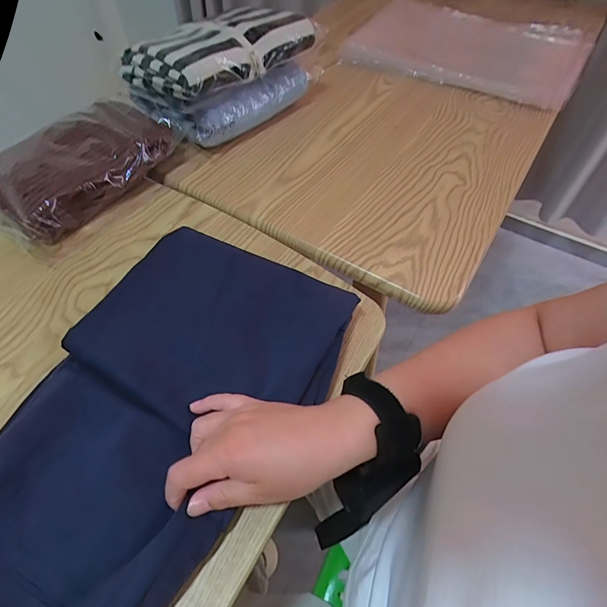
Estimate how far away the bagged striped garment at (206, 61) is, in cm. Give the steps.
Edge pixels: (129, 84), (310, 18)
True size ≈ 28.9 cm
Size in the image = √((310 - 129)² + (84 - 18)²) = 193 px
Focal length ≈ 390 px
Distance from the camera = focal length × true size / size in the image = 390 × 28.9 / 193 = 58.4 cm
